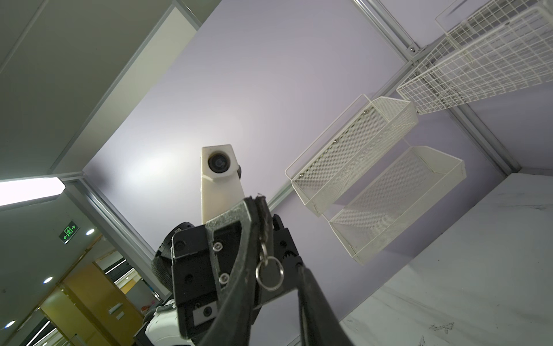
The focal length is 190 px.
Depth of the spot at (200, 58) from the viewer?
roughly 62.5 cm
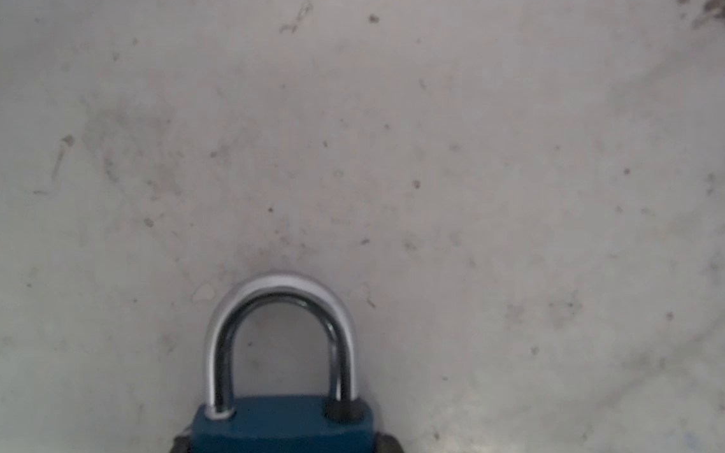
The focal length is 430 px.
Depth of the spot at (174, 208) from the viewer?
roughly 8.8 cm
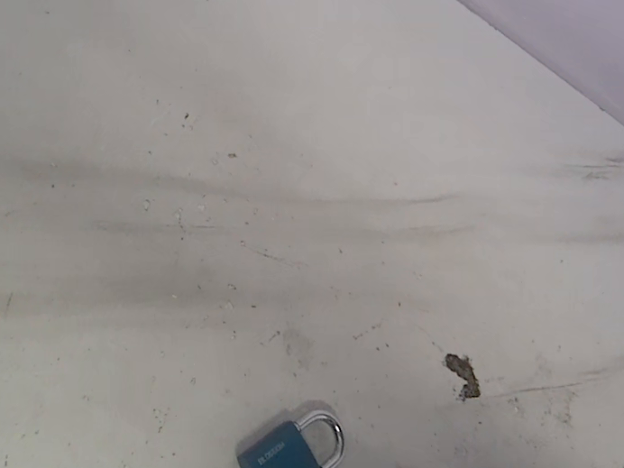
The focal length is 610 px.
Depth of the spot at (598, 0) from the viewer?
roughly 54.7 cm
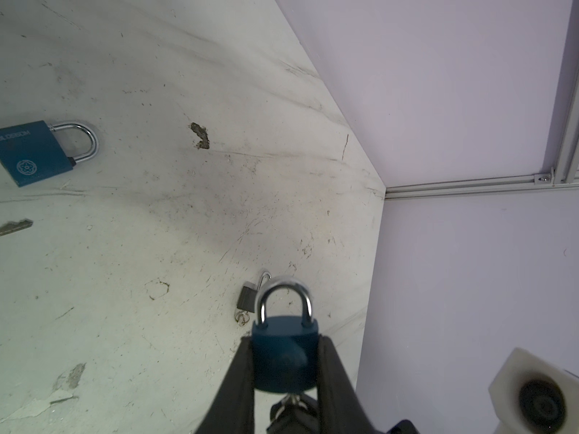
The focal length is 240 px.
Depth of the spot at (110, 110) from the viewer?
roughly 22.6 cm
